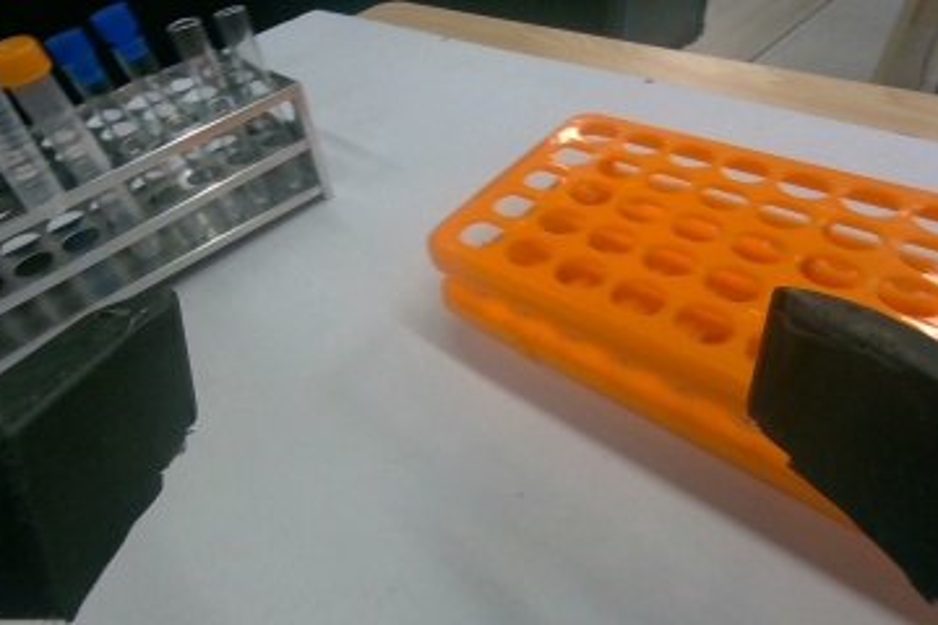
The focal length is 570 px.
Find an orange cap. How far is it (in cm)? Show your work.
Pixel: (16, 61)
Opposite edges: (6, 40), (27, 82)
Apparent size = sqrt((27 - 6)^2 + (82 - 40)^2) = 47 px
Physical size ≈ 1.9 cm
Depth = focal length * physical size / apparent size = 570 * 1.9 / 47 = 23.0 cm
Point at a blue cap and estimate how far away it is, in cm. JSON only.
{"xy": [71, 45], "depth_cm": 24.0}
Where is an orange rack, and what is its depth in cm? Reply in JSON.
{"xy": [616, 256], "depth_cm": 20.5}
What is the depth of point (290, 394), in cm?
24.5
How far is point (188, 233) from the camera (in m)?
0.306
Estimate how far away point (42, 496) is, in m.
0.057
